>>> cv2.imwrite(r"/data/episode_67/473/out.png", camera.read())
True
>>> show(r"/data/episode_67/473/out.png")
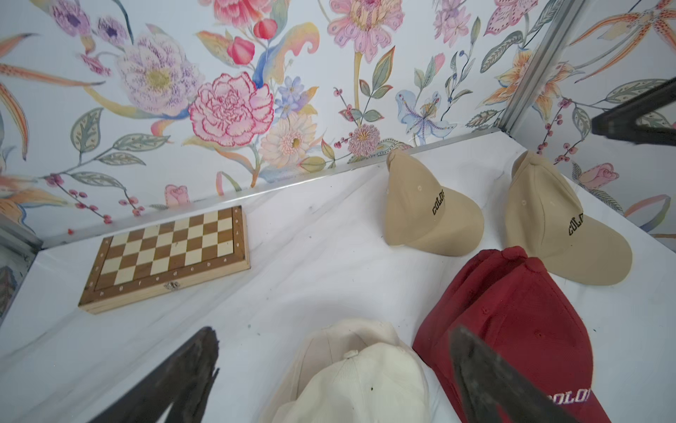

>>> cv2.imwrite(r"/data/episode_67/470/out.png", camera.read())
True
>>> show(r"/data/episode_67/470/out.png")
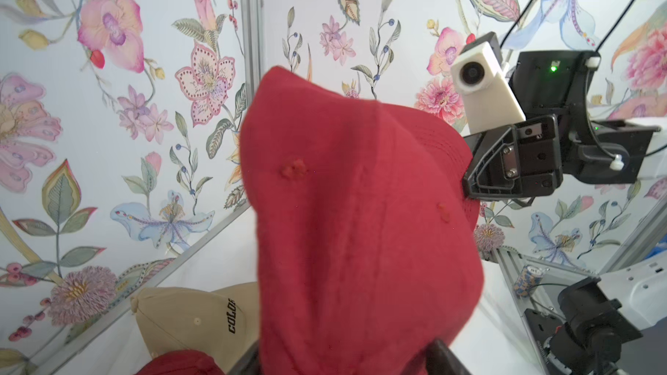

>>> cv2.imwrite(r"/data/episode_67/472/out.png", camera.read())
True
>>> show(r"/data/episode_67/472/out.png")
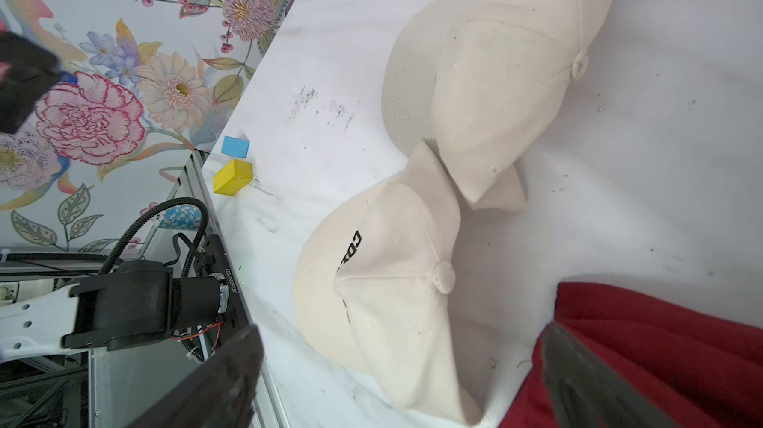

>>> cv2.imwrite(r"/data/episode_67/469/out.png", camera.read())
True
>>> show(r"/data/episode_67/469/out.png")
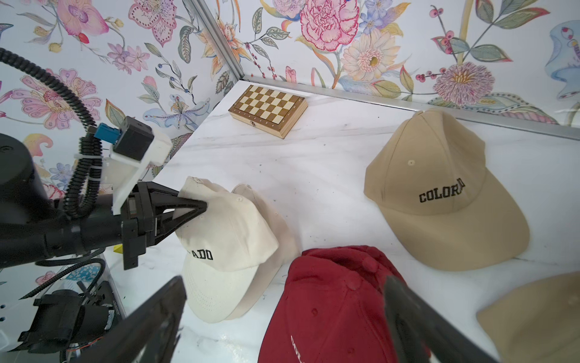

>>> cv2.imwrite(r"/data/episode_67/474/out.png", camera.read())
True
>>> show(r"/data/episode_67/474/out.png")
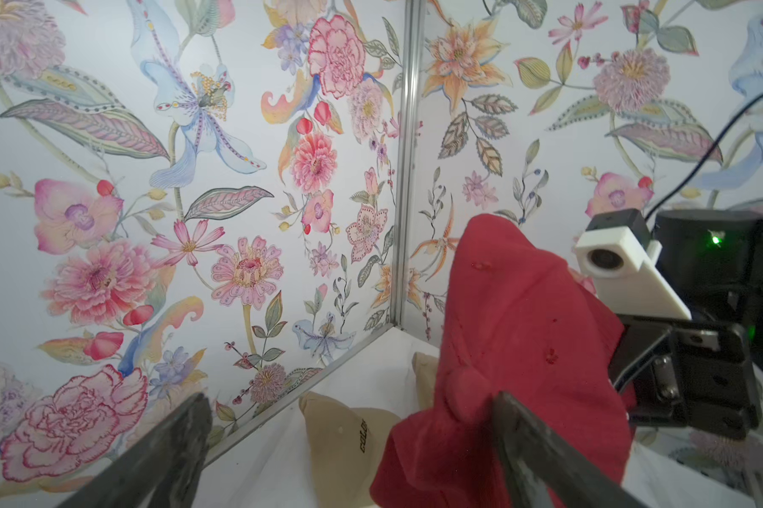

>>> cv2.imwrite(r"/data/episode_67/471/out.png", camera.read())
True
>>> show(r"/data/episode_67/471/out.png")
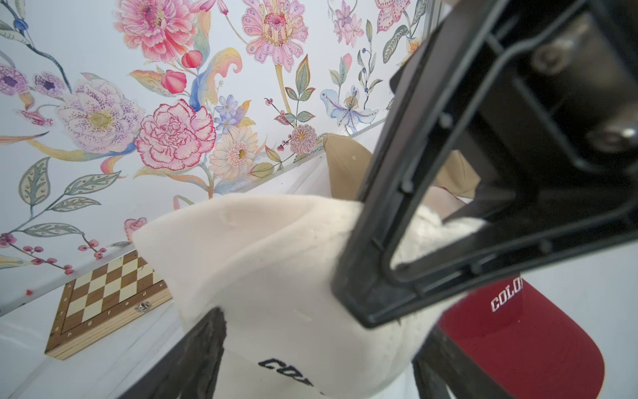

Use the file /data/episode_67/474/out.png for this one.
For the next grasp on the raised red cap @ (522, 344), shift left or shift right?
Right, I think.

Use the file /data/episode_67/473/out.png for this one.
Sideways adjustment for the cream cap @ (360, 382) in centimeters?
It's 2.2 cm right.

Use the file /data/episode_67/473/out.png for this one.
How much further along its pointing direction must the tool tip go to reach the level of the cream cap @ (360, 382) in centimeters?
Around 5.8 cm to go.

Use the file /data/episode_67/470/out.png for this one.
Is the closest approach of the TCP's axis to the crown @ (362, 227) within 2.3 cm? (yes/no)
no

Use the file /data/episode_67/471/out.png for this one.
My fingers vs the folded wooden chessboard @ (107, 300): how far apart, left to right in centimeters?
Approximately 33.4 cm left.

